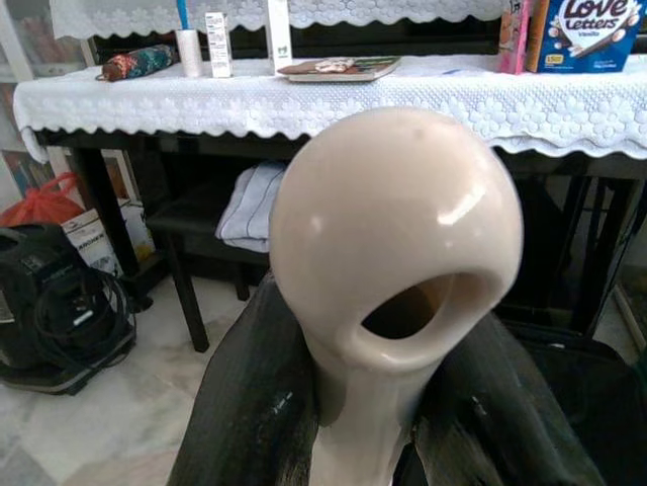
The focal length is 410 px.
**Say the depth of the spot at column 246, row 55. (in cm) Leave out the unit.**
106.3

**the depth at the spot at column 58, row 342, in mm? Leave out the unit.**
1019

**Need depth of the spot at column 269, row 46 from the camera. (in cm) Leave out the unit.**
87.2

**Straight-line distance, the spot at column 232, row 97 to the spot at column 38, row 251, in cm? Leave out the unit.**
62.1

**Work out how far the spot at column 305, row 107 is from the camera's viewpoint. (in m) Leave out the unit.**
0.781

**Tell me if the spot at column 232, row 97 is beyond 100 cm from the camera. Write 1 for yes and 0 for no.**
0

